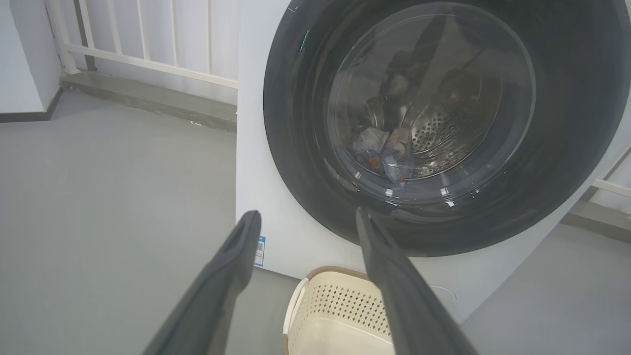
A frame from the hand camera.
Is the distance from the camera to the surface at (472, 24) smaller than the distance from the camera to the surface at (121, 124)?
Yep

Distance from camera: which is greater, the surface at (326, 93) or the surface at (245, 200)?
The surface at (245, 200)

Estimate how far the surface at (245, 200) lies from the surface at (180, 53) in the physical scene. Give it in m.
1.030 m

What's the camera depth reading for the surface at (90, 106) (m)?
1.267 m

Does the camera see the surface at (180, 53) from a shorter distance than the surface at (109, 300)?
Nope

